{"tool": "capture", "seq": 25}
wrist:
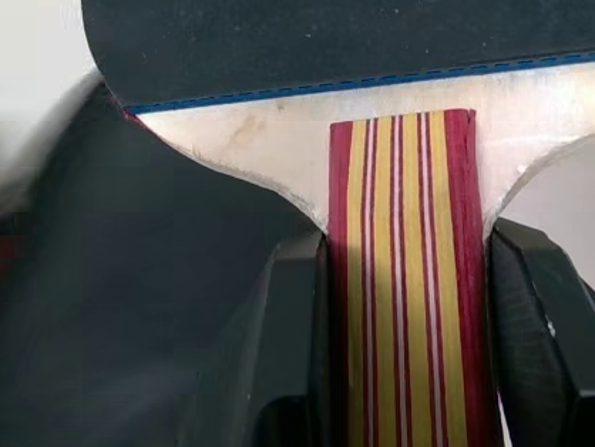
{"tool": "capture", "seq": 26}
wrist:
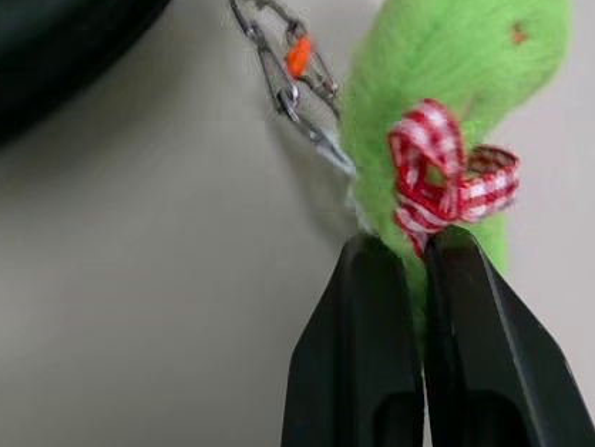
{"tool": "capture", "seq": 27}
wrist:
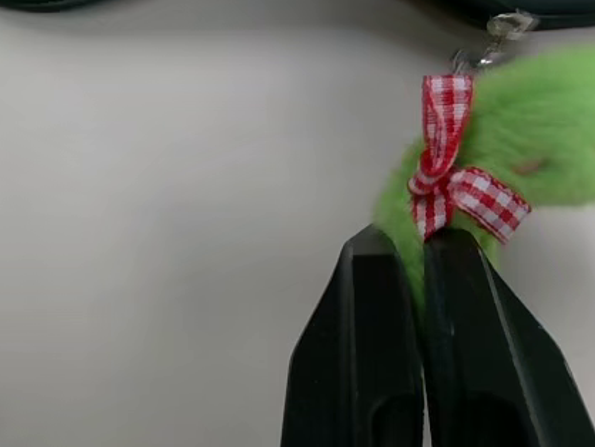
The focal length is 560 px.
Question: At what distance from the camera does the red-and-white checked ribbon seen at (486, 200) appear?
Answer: 8.4 centimetres.

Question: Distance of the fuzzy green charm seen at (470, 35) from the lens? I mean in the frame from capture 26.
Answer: 8.4 centimetres.

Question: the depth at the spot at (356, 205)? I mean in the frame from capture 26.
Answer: 8.6 centimetres.

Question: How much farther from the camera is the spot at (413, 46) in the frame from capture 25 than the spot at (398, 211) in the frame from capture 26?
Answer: 2.4 centimetres.

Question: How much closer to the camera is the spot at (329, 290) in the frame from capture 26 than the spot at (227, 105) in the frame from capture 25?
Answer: 3.4 centimetres.

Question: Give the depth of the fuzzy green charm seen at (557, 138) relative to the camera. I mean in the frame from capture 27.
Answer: 8.4 centimetres.

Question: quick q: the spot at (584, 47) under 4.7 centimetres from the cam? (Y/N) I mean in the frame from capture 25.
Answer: N.

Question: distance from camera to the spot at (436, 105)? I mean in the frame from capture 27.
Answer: 8.6 centimetres.

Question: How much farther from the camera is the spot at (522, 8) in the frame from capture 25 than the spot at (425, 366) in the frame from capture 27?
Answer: 2.6 centimetres.

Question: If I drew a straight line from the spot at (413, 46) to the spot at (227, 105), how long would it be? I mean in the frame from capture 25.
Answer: 3.8 centimetres.

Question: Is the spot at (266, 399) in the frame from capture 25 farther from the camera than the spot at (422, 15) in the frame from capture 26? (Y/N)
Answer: N.

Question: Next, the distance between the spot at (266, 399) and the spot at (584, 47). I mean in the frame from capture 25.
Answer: 7.9 centimetres.

